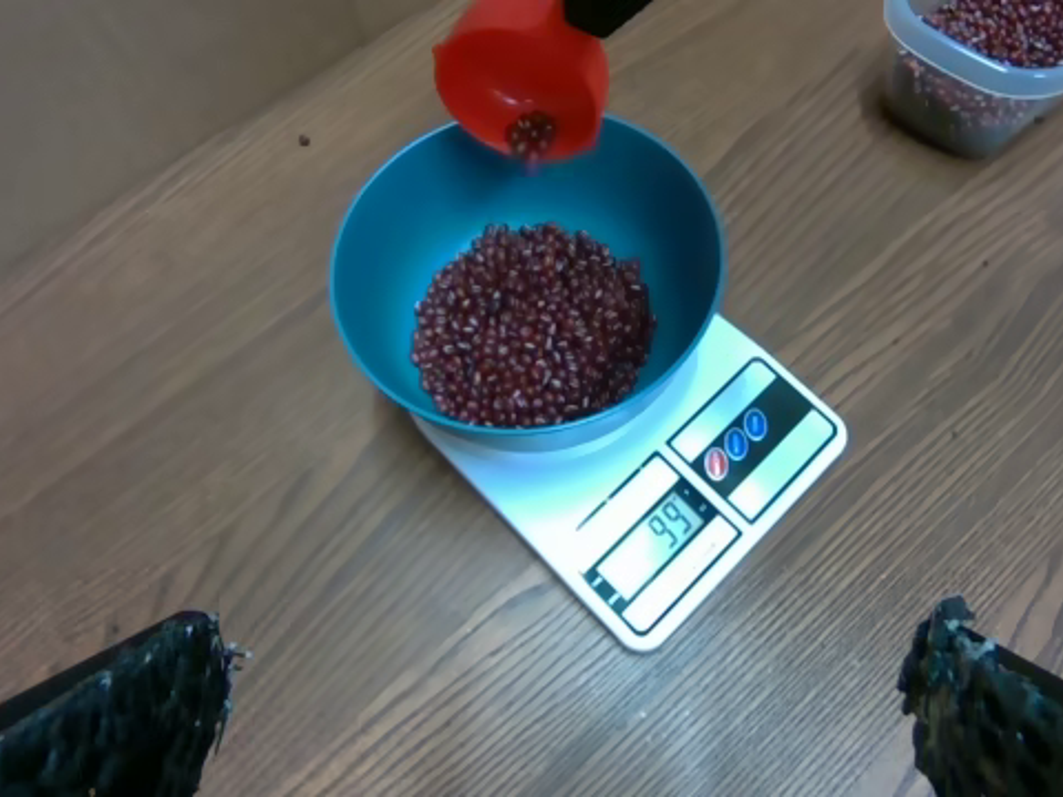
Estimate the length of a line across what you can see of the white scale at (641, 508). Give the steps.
Physical size ≈ 14.9 cm
Opposite edges: (528, 542), (738, 332)
Size in the image = √((738 − 528)² + (542 − 332)²) = 297 px
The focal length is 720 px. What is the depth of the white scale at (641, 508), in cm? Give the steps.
Depth = focal length × physical size ÷ size in the image = 720 × 14.9 ÷ 297 = 36.1 cm
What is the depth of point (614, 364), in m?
0.339
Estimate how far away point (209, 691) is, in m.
0.093
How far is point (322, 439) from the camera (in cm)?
38.3
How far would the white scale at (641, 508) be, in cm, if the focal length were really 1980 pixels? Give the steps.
Depth = focal length × physical size ÷ size in the image = 1980 × 14.9 ÷ 297 = 99.3 cm
